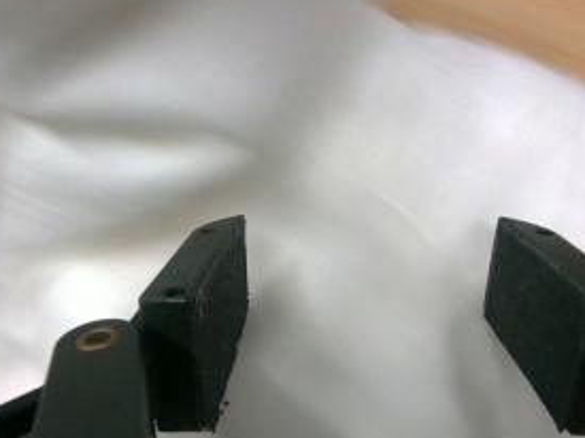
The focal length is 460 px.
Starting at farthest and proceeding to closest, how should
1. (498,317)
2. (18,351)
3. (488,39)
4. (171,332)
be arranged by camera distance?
(488,39)
(18,351)
(498,317)
(171,332)

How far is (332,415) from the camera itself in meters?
0.122

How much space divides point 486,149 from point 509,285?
94 mm

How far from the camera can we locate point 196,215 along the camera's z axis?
0.174 m

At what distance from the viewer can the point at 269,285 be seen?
14.2 centimetres

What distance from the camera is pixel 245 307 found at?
118mm

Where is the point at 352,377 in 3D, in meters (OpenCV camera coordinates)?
(0.017, 0.044, 0.127)

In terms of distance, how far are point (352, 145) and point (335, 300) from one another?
0.223 feet

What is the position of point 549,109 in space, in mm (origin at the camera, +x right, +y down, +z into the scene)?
(104, -44, 181)

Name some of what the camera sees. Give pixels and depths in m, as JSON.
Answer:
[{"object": "white fabric", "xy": [373, 190], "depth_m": 0.168}]

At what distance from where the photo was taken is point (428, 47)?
21.4cm

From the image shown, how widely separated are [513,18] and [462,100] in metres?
0.077

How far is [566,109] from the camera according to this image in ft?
0.589

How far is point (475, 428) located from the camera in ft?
0.378

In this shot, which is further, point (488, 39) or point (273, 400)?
point (488, 39)

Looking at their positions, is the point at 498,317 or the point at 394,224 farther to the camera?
the point at 394,224

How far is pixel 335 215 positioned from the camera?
0.534ft
